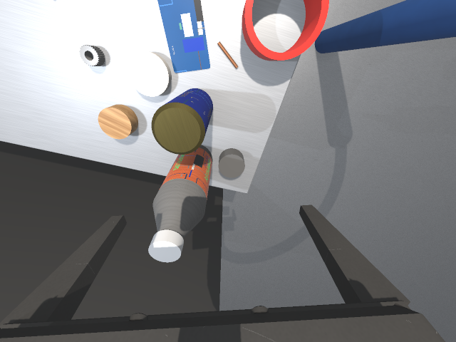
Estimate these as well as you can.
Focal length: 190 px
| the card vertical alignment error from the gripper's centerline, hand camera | up 5 inches |
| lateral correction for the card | left |
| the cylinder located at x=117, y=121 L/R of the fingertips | left |
